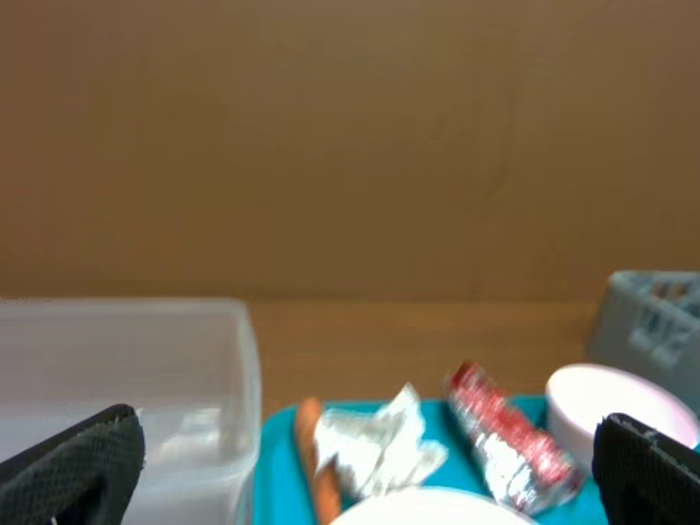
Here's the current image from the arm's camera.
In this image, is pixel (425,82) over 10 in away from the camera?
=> yes
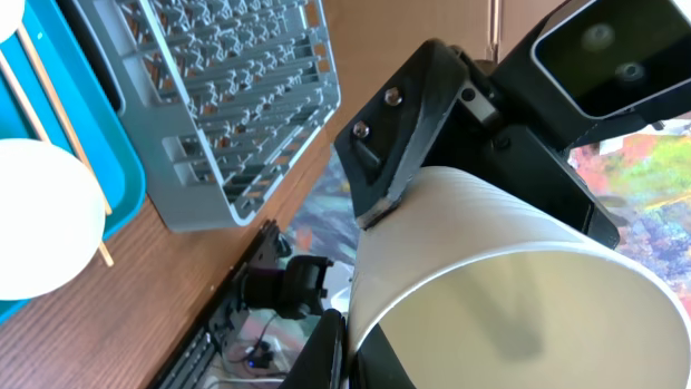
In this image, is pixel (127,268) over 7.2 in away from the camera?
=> yes
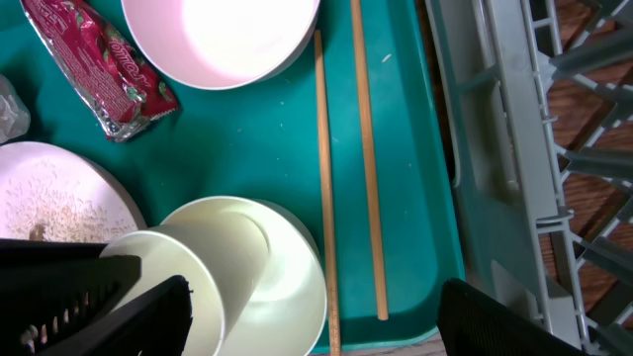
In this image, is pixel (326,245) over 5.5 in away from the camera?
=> yes
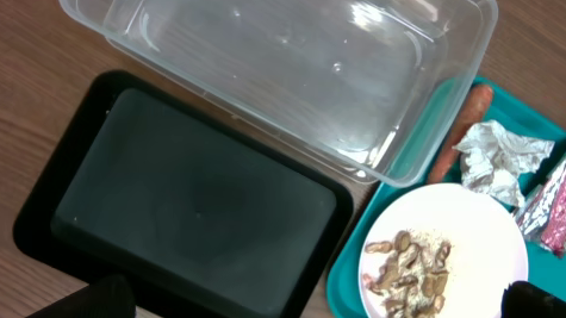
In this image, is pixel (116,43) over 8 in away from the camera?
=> yes
